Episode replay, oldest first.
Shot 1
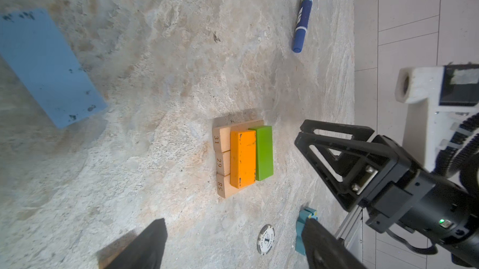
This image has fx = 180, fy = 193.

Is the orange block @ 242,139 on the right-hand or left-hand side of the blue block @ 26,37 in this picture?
right
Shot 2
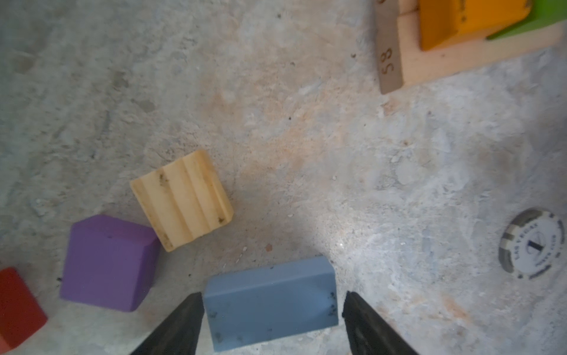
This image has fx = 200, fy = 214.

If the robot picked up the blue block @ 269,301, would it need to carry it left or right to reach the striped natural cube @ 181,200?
left
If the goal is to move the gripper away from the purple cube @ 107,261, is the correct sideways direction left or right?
right
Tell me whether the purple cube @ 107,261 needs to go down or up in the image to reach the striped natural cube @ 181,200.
up
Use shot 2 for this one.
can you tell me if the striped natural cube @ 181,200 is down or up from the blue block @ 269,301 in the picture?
up
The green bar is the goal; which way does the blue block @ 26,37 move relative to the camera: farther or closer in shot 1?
farther
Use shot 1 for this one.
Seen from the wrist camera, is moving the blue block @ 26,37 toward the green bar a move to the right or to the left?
right
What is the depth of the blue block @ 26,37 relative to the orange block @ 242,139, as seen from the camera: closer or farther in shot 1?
closer
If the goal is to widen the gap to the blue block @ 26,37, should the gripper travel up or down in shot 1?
down
